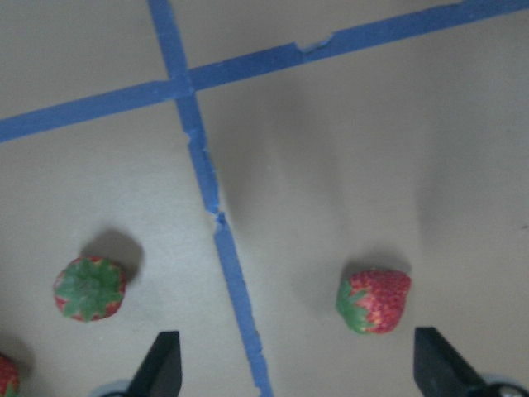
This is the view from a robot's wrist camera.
Query: Is the strawberry at (372,298) leftward or rightward of the gripper?
Result: right
Query: remaining fingertip advance to the strawberry at (372,298)?
Result: 1.9 centimeters
Query: How far up or down in the gripper frame must the TCP shift to be aligned with the strawberry at (372,298)?
Result: 1.0 centimeters up
